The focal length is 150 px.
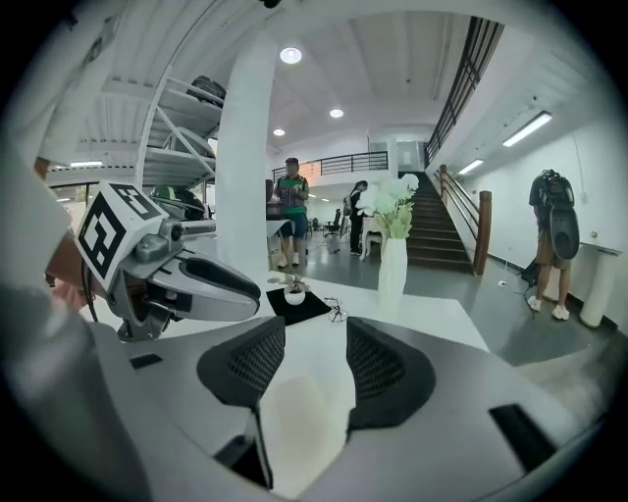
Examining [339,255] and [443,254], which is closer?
[443,254]

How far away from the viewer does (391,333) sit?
0.065 m

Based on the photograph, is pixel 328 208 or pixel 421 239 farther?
pixel 328 208

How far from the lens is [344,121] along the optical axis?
4.755 m

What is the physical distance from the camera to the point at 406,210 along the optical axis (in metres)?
0.313

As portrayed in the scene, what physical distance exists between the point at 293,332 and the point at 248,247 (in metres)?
0.715

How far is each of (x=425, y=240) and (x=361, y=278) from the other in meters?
1.622

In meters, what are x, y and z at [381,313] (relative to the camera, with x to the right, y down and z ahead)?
(0.185, 0.193, 0.384)

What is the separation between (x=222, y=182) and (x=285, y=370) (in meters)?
0.958

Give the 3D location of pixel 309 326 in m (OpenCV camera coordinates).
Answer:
(-0.018, 0.201, 0.345)

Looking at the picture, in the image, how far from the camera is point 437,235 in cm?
240.8

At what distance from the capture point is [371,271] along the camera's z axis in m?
2.147

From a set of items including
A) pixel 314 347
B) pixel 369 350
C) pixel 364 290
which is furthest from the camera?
pixel 364 290

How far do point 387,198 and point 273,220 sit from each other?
155.5 centimetres

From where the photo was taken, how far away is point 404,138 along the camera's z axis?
4.348 m

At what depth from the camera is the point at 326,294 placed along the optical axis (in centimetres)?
49.8

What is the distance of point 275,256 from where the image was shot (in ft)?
6.995

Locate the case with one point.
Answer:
[295,423]
